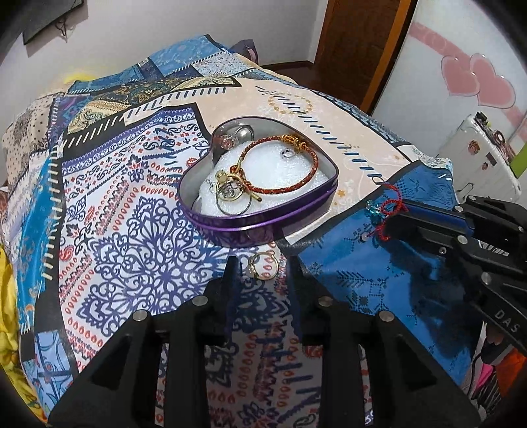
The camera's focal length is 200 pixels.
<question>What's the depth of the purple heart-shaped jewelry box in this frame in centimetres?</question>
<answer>From the look of it, the purple heart-shaped jewelry box is 11.0 centimetres from the camera.</answer>
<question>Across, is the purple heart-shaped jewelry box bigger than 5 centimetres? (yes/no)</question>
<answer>yes</answer>
